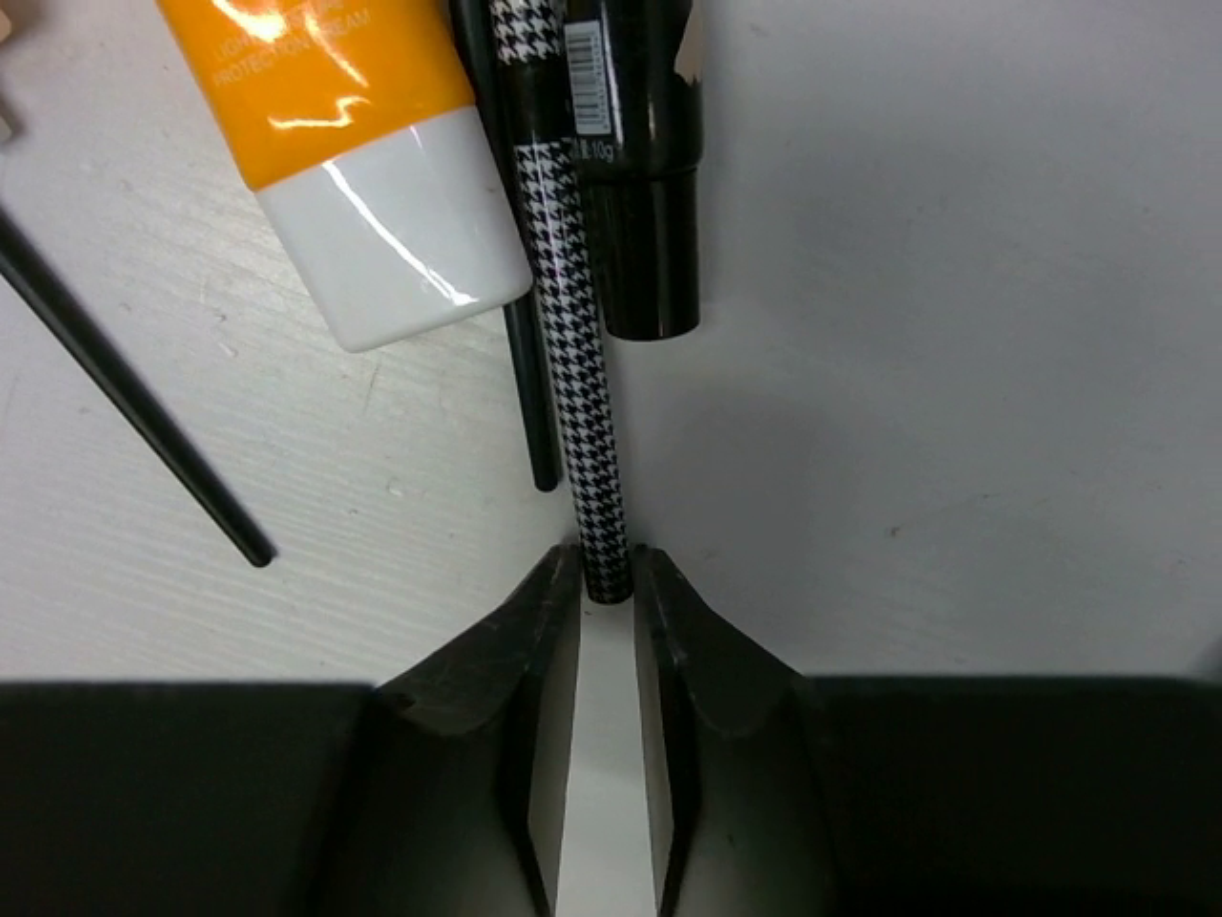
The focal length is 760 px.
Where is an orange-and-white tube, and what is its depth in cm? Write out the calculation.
Position in the image: (340, 100)
Edge pixels: (248, 183), (472, 99)
Size in the image = √((472 - 248)² + (183 - 99)²) = 239 px
True size ≈ 3.3 cm
Depth = focal length × true size / size in the image = 760 × 3.3 / 239 = 10.5 cm
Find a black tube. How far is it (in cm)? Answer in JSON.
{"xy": [634, 48], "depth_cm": 9.4}
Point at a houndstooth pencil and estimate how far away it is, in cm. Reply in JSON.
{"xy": [531, 67], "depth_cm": 10.0}
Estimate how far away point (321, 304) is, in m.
0.112
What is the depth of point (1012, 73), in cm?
10.8
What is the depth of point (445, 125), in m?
0.100
